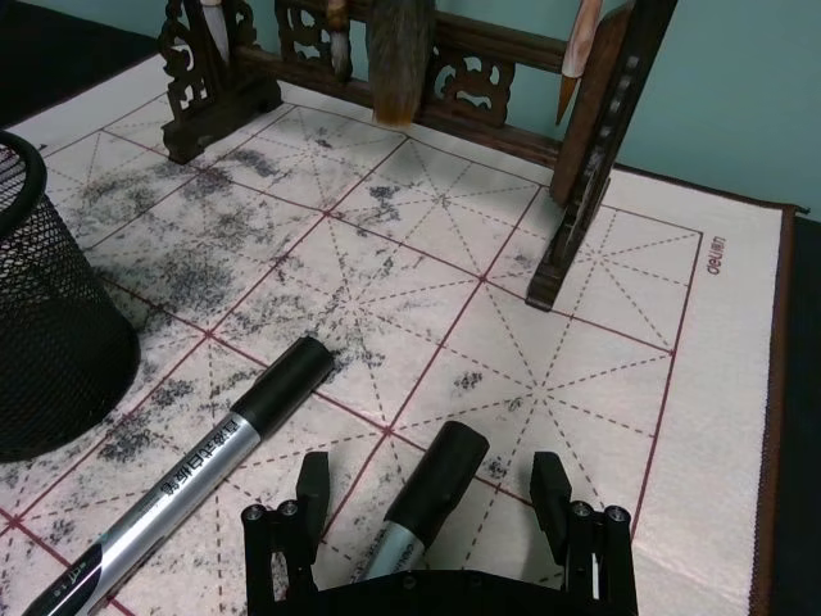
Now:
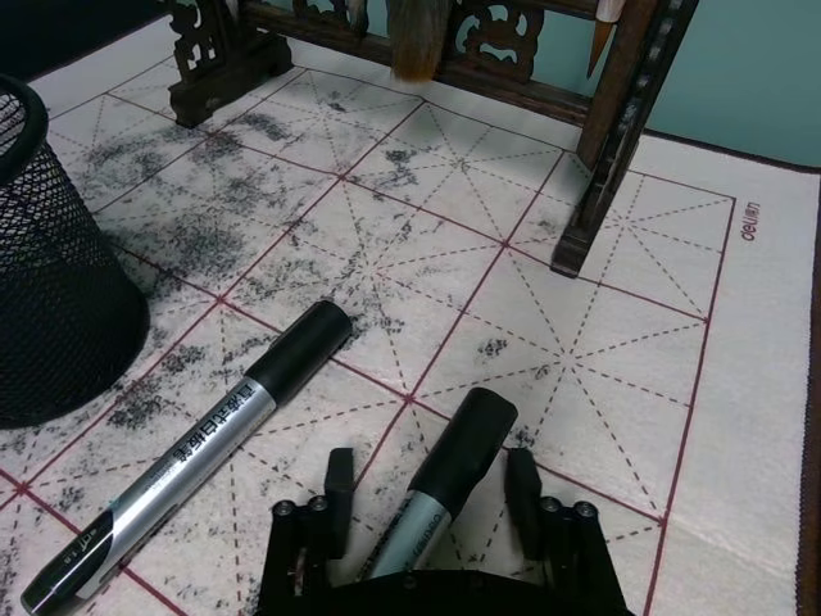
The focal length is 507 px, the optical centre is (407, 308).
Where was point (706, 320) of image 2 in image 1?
[672, 352]
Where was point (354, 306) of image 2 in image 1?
[337, 340]
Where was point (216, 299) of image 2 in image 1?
[204, 334]
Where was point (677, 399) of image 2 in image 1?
[643, 430]
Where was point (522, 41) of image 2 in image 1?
[496, 90]
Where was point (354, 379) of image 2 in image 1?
[336, 412]
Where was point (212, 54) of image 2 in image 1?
[204, 94]
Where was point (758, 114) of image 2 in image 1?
[723, 152]
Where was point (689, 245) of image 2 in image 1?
[658, 279]
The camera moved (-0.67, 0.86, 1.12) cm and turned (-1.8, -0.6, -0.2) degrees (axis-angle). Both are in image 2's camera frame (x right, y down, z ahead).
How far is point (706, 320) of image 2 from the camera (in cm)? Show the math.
Match in image 1: (672, 352)
Lens distortion: small
With the camera's turn undone = (672, 352) rotated by (1.8, 0.6, 0.2) degrees = (678, 337)
Disparity in x = 678 - 706 = -28 px
Pixels from centre = 678 - 407 = 271 px
Depth = (focal length × move right - pixels from centre × move ahead) / disparity = (507 × (-0.67) - 271 × 1.12) / (-28) = (-339.69 - 303.52) / (-28) = -643.21 / (-28) = 23.0 cm
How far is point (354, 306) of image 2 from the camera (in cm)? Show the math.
Match in image 1: (337, 340)
Lens distortion: small
With the camera's turn undone = (337, 340) rotated by (1.8, 0.6, 0.2) degrees = (342, 324)
Disparity in y = 324 - 306 = 18 px
Pixels from centre = 324 - 308 = 16 px
Depth = (focal length × move down - pixels from centre × move ahead) / disparity = (507 × 0.86 - 16 × 1.12) / 18 = (436.02 - 17.92) / 18 = 418.1 / 18 = 23.2 cm
